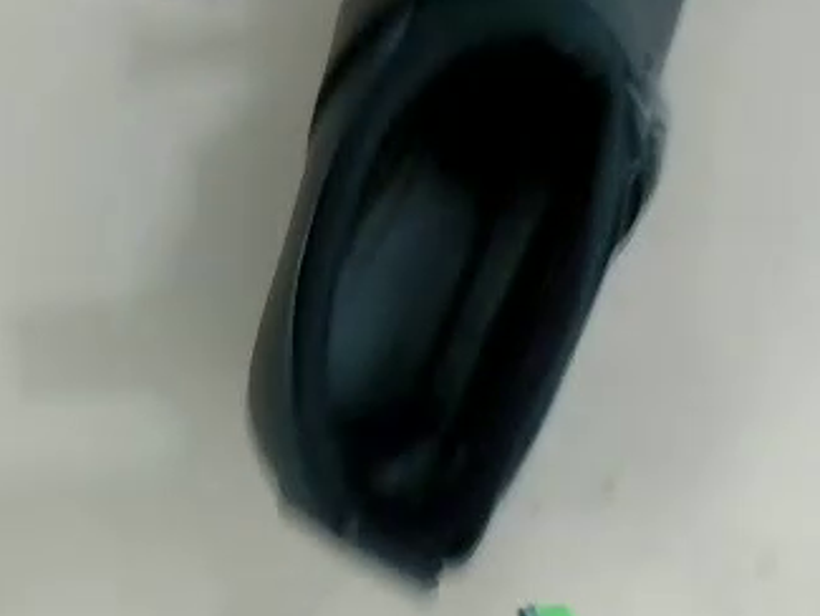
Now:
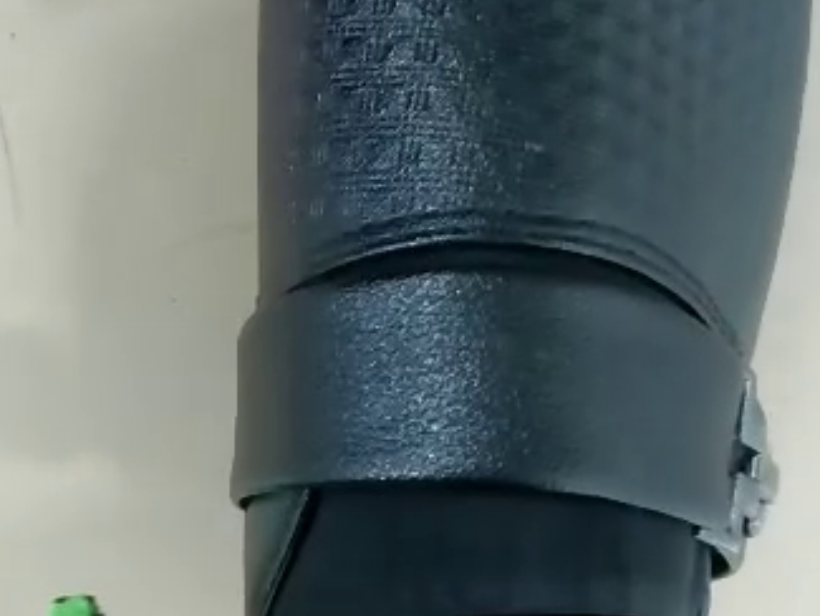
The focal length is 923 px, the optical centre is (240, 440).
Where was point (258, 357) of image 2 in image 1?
moved
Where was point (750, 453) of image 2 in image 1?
moved
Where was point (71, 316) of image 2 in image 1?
out of view
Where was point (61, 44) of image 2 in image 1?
out of view
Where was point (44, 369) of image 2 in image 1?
out of view
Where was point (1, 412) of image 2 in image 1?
out of view
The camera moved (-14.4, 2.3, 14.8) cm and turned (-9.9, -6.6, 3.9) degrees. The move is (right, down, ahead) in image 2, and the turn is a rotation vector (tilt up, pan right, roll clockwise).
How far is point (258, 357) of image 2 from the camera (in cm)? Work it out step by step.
Same point in image 1: it moved, so can't triangulate
Estimated depth ≈ 11.1 cm
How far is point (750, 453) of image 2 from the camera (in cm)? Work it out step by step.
Same point in image 1: it moved, so can't triangulate
Estimated depth ≈ 10.8 cm
